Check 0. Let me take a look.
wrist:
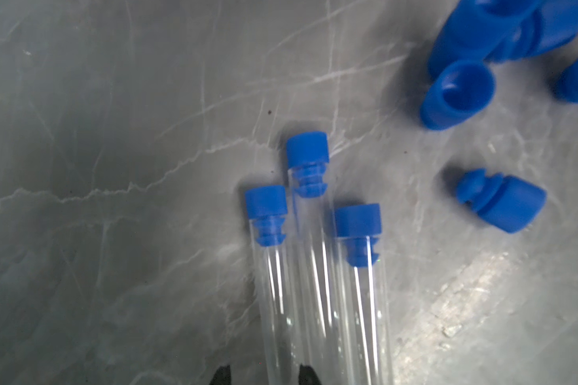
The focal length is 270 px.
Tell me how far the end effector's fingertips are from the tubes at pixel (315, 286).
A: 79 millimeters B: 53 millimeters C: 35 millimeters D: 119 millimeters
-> C
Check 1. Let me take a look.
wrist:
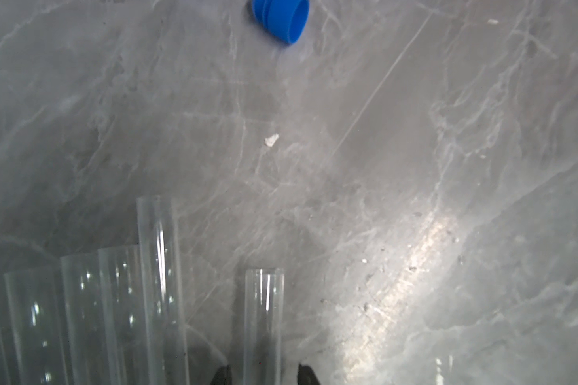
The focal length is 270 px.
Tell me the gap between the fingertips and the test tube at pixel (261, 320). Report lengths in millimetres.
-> 22 millimeters
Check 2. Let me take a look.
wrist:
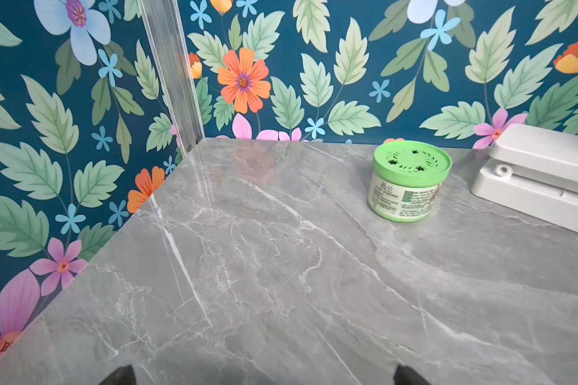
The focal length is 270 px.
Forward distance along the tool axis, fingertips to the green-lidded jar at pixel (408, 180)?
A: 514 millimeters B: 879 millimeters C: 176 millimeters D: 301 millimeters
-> C
